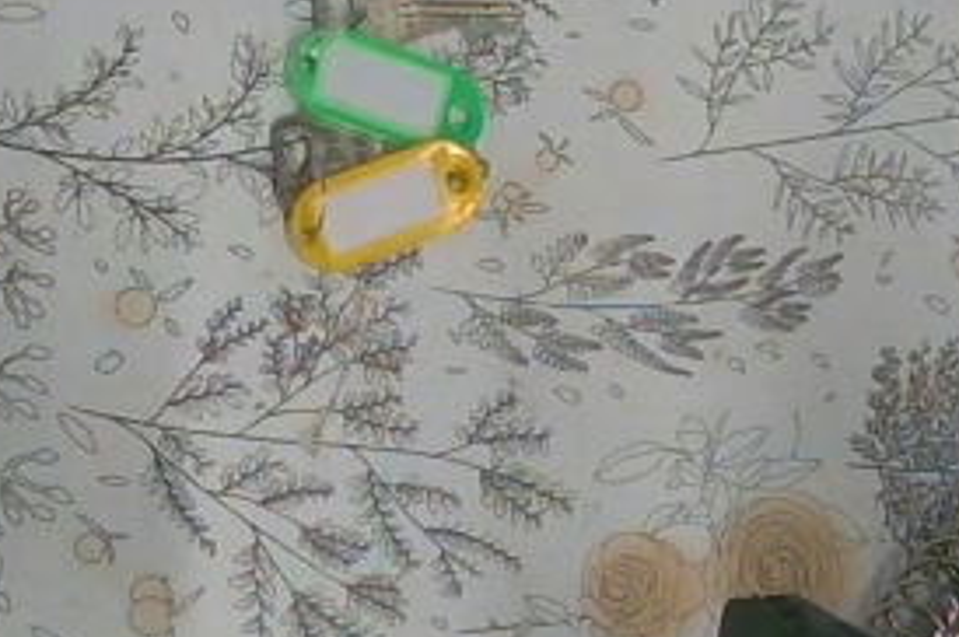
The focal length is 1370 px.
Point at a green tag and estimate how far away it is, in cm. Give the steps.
Position in the image: (358, 82)
Edges: (288, 64), (484, 116)
Span in pixels = sqrt((484 - 288)**2 + (116 - 64)**2) = 203 px
Actual span ~ 4.9 cm
Depth = focal length * actual span / span in pixels = 1370 * 4.9 / 203 = 33.1 cm
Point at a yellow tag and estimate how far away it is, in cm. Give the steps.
Position in the image: (376, 211)
Edges: (296, 243), (482, 169)
Span in pixels = sqrt((482 - 296)**2 + (243 - 169)**2) = 200 px
Actual span ~ 4.9 cm
Depth = focal length * actual span / span in pixels = 1370 * 4.9 / 200 = 33.6 cm
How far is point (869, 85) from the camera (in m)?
0.360
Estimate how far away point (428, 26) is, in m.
0.327
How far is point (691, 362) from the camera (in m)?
0.343
